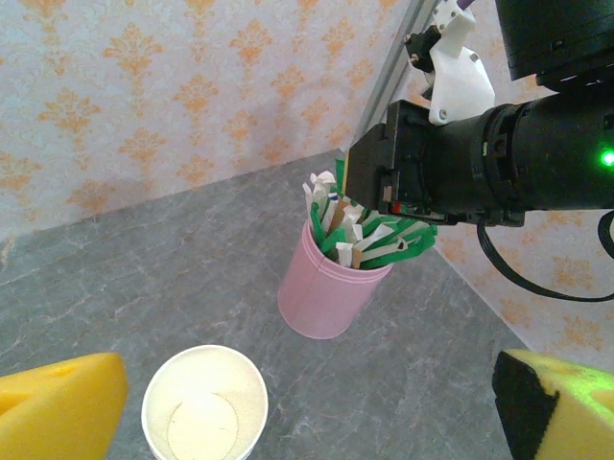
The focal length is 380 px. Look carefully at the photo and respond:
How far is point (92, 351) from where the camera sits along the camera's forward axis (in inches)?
15.96

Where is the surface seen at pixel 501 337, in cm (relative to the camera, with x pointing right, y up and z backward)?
(29.2, -15.7, -55.0)

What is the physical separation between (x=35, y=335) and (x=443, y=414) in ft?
1.56

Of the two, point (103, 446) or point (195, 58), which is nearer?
point (103, 446)

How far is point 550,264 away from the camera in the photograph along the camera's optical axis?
1.810 feet

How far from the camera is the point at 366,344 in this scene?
1.610 feet

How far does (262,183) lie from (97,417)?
1.844 feet

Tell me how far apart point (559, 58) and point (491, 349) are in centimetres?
48.2

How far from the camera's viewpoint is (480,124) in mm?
203

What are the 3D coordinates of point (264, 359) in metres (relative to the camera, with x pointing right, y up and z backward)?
(-0.045, -0.153, -0.446)

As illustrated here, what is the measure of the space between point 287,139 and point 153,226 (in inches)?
10.28

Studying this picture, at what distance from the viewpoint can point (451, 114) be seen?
23.1 cm

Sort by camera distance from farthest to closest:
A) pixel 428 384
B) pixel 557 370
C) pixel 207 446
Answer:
pixel 428 384 > pixel 207 446 > pixel 557 370

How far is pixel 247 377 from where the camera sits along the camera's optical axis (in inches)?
11.90

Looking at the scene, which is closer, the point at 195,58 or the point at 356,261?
the point at 356,261

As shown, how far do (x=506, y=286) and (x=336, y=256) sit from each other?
0.40 m

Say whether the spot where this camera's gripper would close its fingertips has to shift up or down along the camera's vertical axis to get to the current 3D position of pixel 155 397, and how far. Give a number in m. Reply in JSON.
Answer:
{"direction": "down", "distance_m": 0.088}

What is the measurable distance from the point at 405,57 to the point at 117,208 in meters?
0.50

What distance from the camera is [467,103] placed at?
23.5 centimetres

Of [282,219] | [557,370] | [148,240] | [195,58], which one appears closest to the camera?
[557,370]

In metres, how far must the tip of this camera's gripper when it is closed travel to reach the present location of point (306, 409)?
0.37

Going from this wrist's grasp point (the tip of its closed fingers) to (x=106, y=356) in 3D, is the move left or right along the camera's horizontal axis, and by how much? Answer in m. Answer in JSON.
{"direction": "left", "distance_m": 0.048}

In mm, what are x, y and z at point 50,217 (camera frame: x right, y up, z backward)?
(-321, 18, -476)

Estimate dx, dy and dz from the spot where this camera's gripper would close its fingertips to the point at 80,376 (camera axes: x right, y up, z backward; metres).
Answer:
(-0.048, 0.004, 0.015)

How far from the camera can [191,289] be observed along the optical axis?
48.0cm

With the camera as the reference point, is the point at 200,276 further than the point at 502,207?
Yes

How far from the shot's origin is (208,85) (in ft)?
1.56
